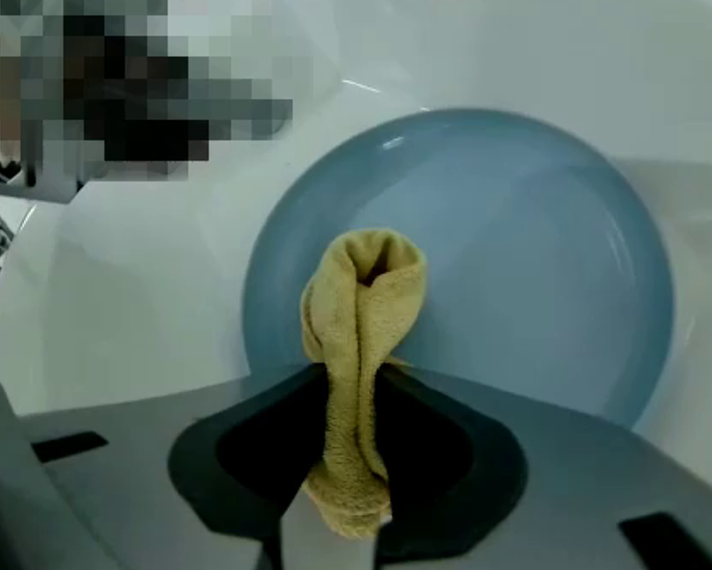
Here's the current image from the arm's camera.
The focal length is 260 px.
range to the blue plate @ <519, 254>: 14.4 cm
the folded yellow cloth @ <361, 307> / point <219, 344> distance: 16.7 cm
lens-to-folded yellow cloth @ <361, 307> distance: 10.6 cm
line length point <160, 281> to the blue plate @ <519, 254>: 33.7 cm
